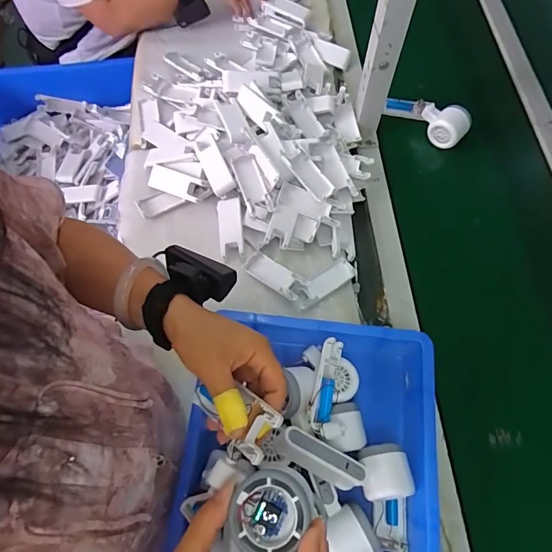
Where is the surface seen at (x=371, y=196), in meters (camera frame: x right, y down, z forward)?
(0.166, -0.139, 0.708)

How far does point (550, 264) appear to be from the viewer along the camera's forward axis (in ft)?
2.268

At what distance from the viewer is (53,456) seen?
0.269m

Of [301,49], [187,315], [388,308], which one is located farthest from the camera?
[301,49]

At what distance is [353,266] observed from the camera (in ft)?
2.098

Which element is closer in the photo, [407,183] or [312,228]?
[312,228]

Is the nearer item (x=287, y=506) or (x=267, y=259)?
(x=287, y=506)

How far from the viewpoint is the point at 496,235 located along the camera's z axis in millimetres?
715

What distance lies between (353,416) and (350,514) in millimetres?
105

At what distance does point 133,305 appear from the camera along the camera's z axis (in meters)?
0.378

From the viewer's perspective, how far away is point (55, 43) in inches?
39.84

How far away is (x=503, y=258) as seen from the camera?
2.373ft

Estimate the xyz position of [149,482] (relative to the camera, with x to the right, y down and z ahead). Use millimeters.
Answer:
(-107, 175, 346)

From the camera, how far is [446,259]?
765mm

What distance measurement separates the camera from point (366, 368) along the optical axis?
22.69 inches

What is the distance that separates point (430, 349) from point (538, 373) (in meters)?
0.339

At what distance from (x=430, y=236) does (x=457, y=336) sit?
199 millimetres

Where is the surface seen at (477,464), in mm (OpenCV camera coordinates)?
(350, 327, 708)

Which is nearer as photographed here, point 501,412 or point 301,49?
point 501,412

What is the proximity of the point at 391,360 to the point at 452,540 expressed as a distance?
22.2 centimetres

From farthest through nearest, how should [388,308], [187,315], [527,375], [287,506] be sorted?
[527,375], [388,308], [187,315], [287,506]

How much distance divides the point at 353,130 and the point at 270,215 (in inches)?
9.02

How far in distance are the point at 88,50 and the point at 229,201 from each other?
67.4 cm
